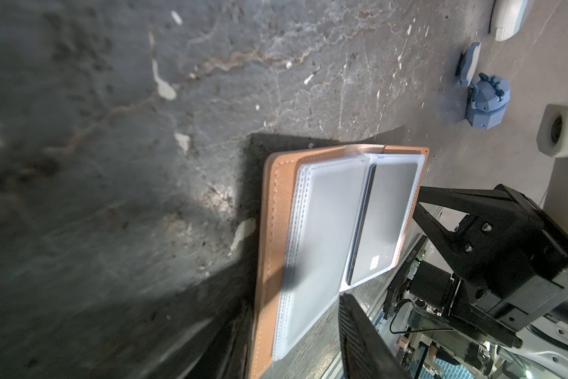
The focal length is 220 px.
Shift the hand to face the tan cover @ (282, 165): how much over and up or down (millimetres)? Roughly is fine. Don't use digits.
Five millimetres left, fifty-nine millimetres up
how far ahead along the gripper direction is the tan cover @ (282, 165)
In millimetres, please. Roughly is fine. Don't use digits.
Ten millimetres
